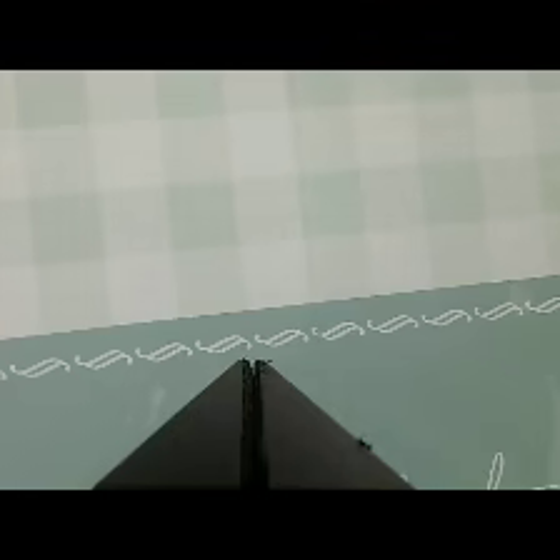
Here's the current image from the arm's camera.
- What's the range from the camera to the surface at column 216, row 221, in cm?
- roughly 35.1 centimeters
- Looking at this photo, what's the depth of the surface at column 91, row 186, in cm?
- roughly 34.2 centimeters
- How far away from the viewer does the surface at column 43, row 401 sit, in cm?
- roughly 33.7 centimeters
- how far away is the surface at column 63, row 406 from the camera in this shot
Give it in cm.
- roughly 33.8 centimeters
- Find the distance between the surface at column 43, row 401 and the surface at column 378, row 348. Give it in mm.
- roughly 197 millimeters
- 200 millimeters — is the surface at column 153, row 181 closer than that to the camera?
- no
